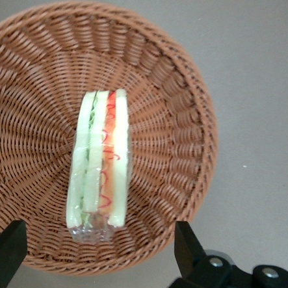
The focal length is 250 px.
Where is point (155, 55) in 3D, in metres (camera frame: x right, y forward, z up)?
(0.011, 0.272, 0.095)

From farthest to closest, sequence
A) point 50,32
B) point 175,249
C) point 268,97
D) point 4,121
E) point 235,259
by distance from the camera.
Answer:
1. point 235,259
2. point 268,97
3. point 4,121
4. point 50,32
5. point 175,249

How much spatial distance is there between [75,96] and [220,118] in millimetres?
184

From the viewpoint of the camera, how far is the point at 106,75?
29.2 centimetres

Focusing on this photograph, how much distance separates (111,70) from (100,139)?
10.0 cm

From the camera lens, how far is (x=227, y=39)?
31.8cm

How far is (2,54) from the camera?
255 mm

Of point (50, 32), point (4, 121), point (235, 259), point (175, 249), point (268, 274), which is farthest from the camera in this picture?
point (235, 259)

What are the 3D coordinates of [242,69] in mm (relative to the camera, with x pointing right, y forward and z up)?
(123, 326, 94)

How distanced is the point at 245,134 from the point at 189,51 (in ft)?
0.426

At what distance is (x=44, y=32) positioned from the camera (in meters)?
0.256

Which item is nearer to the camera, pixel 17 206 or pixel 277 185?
pixel 17 206

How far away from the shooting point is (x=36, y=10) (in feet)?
0.783

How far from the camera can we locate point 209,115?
0.883 feet

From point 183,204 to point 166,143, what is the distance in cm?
7.4

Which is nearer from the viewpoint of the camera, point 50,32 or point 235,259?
point 50,32

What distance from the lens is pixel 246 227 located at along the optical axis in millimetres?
357

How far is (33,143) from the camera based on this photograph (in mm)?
295

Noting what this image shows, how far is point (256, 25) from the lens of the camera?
32.1 cm

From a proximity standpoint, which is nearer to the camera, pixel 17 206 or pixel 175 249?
pixel 175 249

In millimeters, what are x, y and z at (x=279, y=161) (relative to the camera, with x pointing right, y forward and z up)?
(179, 349, -22)

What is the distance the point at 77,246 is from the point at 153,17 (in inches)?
11.43

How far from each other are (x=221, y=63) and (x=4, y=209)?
1.043 ft
